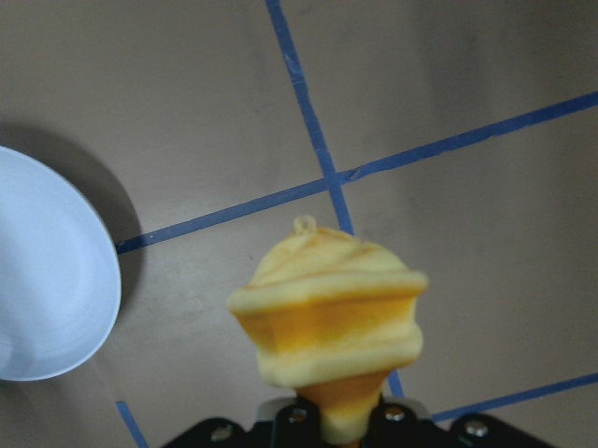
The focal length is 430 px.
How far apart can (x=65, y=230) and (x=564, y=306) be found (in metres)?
0.415

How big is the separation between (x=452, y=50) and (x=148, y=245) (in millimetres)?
275

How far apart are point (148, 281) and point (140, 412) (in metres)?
0.134

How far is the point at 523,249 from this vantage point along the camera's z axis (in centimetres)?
34.9

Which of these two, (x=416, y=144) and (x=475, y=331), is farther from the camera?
(x=475, y=331)

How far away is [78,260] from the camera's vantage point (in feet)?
1.171

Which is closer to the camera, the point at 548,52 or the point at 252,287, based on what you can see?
the point at 252,287

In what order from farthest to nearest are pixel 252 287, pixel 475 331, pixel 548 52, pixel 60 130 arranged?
1. pixel 475 331
2. pixel 60 130
3. pixel 548 52
4. pixel 252 287

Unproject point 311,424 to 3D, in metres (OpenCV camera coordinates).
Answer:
(0.003, 0.051, 0.111)

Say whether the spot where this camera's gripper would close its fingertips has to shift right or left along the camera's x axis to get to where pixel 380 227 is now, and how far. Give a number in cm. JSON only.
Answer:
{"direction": "right", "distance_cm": 5.2}

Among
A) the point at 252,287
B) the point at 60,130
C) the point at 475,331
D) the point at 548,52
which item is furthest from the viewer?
the point at 475,331

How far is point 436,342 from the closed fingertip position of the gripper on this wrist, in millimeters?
244

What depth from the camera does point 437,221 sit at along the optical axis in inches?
13.52

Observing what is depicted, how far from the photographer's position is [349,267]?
0.121m

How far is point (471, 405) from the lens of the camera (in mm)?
393

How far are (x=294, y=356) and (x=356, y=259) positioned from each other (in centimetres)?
3.2

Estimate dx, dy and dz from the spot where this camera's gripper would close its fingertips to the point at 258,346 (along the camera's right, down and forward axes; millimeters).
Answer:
(-24, -23, -37)

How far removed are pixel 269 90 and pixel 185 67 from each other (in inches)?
2.45

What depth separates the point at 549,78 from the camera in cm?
31.1

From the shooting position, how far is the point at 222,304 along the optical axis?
0.369 m

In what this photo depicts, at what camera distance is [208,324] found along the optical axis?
1.229 ft

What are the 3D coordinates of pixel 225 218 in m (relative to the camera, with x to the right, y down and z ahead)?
(-0.060, -0.004, 0.346)

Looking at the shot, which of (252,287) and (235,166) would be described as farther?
(235,166)

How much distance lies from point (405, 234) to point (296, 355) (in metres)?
0.246

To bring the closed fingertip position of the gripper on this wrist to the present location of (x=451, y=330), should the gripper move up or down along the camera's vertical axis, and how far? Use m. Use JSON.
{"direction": "down", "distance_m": 0.034}

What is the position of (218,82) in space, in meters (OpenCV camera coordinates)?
(-0.060, -0.103, 0.316)

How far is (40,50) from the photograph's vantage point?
1.023 ft
